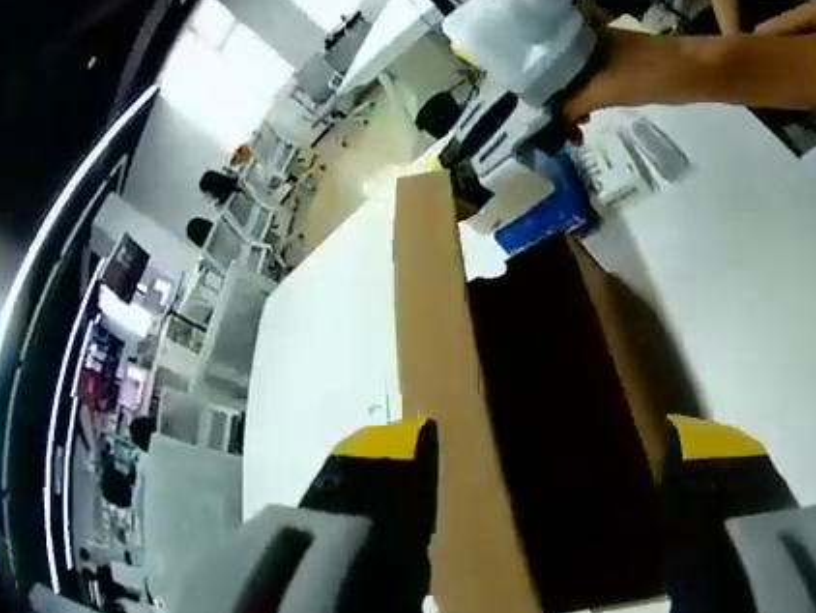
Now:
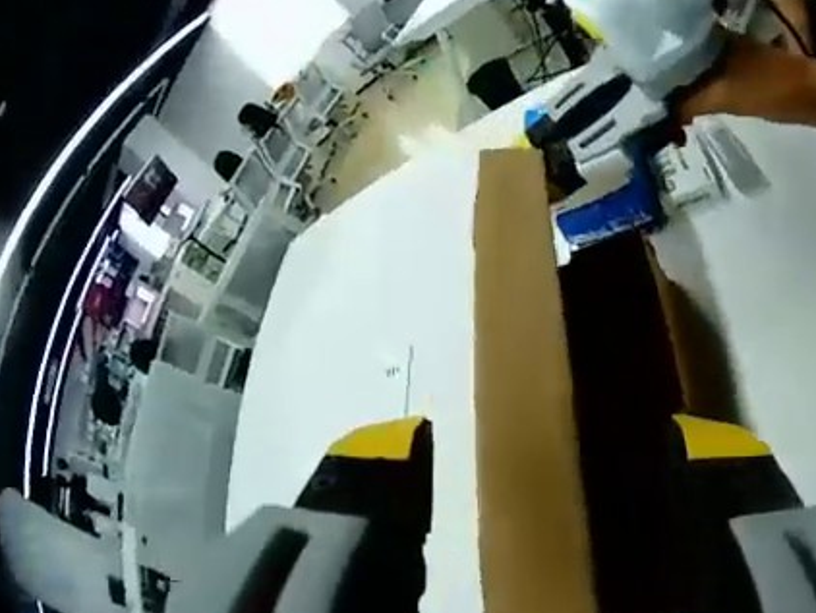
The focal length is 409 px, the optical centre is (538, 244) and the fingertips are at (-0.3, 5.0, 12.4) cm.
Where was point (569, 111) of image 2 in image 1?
[471, 131]
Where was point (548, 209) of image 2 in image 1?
[457, 225]
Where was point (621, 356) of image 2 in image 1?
[561, 355]
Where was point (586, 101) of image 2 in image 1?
[484, 119]
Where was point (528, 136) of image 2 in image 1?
[440, 159]
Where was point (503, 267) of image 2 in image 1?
[416, 288]
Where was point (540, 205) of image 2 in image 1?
[449, 222]
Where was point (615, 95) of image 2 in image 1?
[506, 110]
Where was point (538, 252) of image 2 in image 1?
[447, 268]
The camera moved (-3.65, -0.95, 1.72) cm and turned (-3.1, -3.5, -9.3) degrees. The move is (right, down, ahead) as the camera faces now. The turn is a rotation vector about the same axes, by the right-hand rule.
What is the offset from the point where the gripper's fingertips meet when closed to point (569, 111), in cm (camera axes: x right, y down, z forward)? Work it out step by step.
Match in image 1: (471, 131)
Lens distortion: small
Without the rotation = (471, 131) rotated by (3.1, 3.5, 9.3) degrees = (516, 100)
Disparity in x = 516 - 569 = -53 px
Pixels from centre = 516 - 538 = -22 px
Depth = (focal length · move right - pixels from centre · move ahead) / disparity = (409 · (-3.65) - (-22) · 1.72) / (-53) = (-1492.85 - (-37.84)) / (-53) = -1455.01 / (-53) = 27.5 cm
Right of the camera ≈ 2.2 cm
Down from the camera ≈ -9.3 cm
From the fingertips = (right, down, depth) - fingertips = (2.2, -9.3, 27.5) - (-0.3, 5.0, 12.4) = (2.5, -14.3, 15.1) cm
Between the fingers? no
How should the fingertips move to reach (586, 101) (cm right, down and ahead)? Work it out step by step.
Match in image 1: (484, 119)
Lens distortion: too large to triangulate
Depth ≈ 26.2 cm
Right of the camera ≈ 3.3 cm
Down from the camera ≈ -9.6 cm
From the fingertips = (right, down, depth) - fingertips = (3.3, -9.6, 26.2) - (-0.3, 5.0, 12.4) = (3.6, -14.6, 13.8) cm
Between the fingers? no
